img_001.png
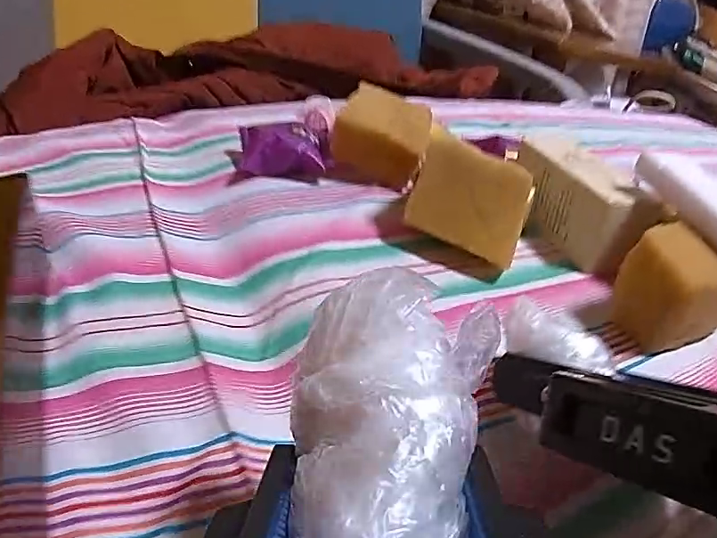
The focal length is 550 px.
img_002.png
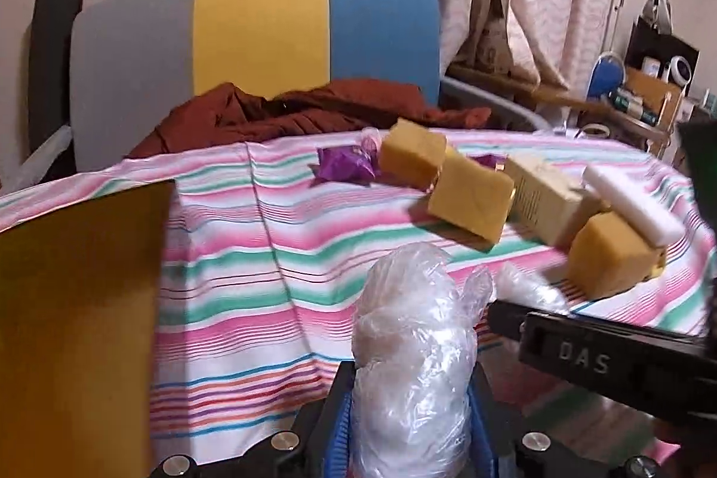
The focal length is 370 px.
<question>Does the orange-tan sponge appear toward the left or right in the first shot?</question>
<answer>Right.</answer>
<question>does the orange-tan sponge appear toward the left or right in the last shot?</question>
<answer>Right.</answer>
